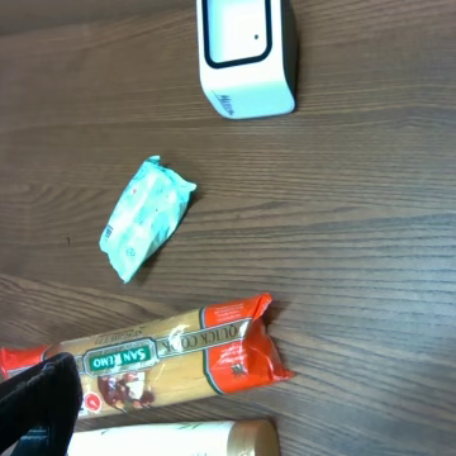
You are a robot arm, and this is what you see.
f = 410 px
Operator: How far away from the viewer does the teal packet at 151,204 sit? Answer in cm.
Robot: about 43.6 centimeters
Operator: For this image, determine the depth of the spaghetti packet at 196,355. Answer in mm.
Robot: about 355 millimeters
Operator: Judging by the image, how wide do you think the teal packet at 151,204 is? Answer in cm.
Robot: about 6.9 centimeters
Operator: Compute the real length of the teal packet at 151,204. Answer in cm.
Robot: about 12.1 centimeters
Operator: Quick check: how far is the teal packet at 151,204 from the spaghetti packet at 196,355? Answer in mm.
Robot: about 170 millimeters
